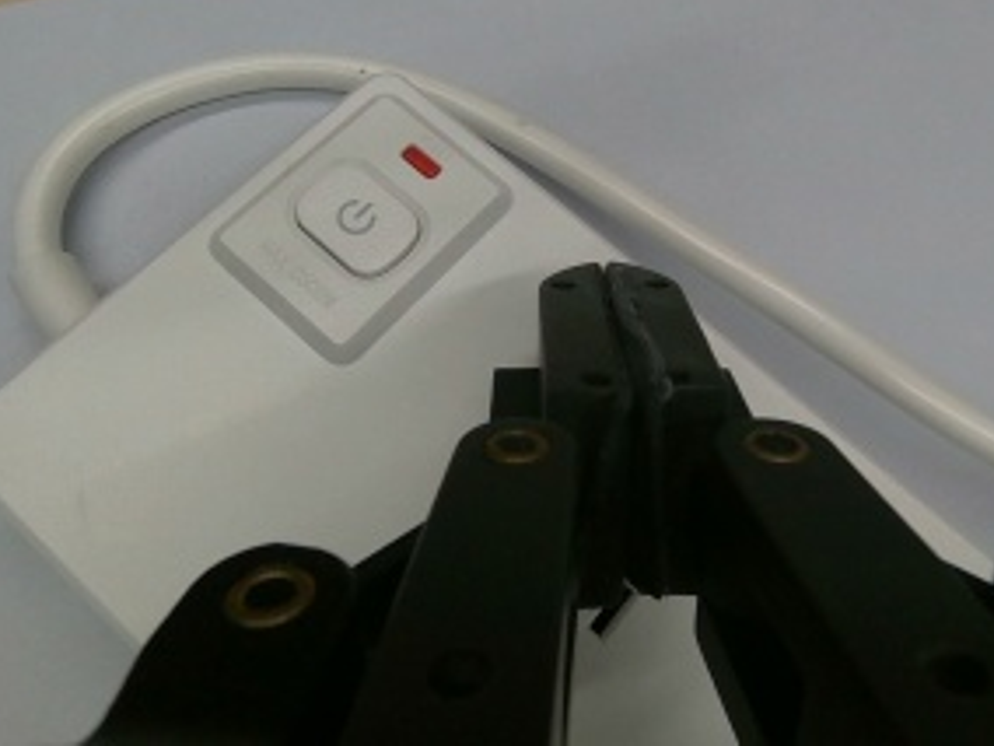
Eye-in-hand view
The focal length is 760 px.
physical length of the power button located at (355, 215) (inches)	0.7
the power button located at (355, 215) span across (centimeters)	1.3
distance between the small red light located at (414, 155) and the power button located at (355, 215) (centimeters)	1.4
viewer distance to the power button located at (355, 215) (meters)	0.114
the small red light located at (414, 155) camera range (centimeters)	11.9
